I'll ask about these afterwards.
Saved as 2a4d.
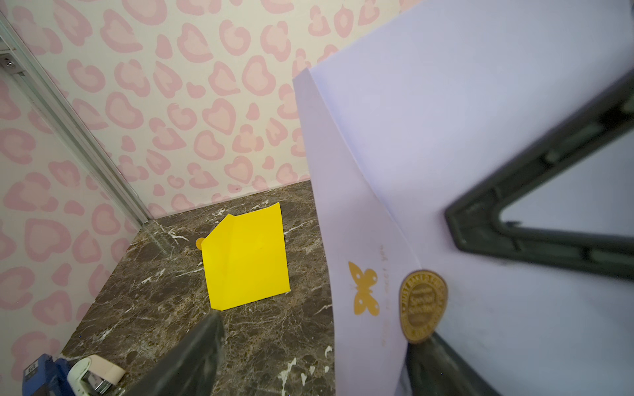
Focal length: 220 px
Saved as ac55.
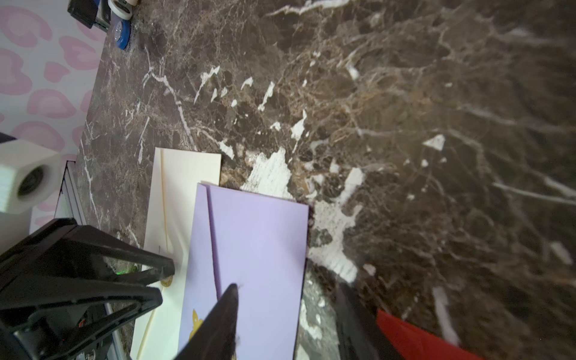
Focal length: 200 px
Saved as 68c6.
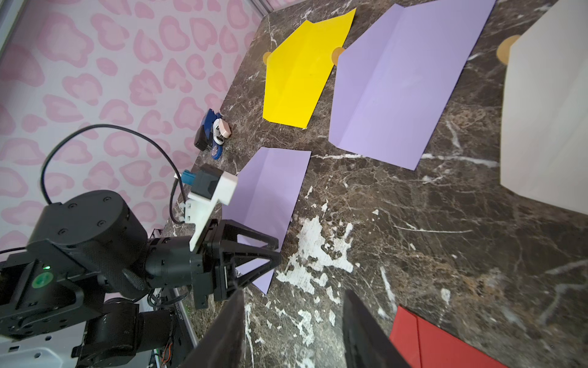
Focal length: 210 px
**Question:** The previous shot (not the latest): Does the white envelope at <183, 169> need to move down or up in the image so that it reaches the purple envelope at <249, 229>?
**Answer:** Down

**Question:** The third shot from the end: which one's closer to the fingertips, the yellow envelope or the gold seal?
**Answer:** The gold seal

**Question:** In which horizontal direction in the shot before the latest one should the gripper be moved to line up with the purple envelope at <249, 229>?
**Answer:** Left

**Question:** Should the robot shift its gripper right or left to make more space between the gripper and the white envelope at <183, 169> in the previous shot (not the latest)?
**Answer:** Right

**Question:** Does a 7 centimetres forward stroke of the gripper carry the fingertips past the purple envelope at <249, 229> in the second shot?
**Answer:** Yes

